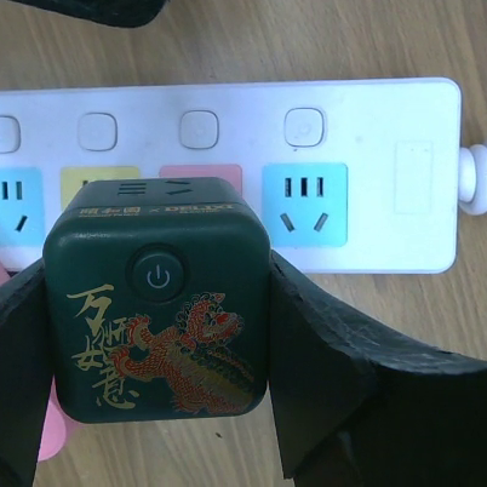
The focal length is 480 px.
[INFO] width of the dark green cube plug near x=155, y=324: 2 inches
